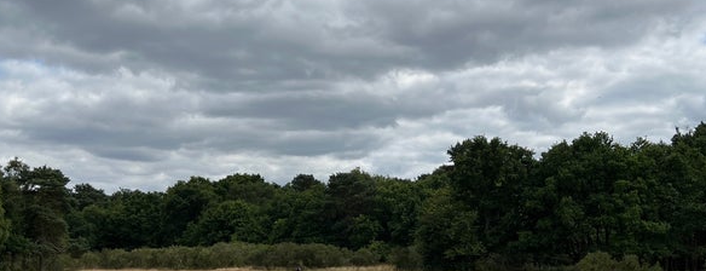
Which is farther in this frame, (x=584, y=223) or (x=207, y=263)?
(x=207, y=263)

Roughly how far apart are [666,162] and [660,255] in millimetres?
10143

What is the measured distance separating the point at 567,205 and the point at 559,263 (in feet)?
20.9

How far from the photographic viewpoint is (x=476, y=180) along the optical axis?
70932 mm

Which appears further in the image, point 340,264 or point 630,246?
point 340,264

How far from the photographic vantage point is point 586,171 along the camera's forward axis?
220ft

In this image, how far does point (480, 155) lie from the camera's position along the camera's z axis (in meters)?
71.8

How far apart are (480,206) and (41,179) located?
4139 cm

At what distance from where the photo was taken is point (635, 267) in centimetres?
5454

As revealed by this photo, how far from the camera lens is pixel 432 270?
68382 millimetres

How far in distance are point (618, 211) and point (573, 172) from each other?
208 inches

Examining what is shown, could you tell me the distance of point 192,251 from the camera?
262 ft

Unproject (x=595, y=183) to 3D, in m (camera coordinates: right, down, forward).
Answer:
(22.42, 4.41, 67.23)

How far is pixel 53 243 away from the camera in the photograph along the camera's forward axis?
69.6 m

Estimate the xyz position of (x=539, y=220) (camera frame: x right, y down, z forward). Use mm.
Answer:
(17339, 7910, 67629)

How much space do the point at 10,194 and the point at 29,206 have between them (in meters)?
2.04

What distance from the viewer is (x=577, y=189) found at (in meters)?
67.3

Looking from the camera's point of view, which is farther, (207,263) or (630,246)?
(207,263)

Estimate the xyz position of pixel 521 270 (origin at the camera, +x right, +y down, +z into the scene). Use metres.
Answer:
(15.61, 12.48, 67.45)

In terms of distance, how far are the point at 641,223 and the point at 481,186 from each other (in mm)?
15262

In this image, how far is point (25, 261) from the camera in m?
68.3
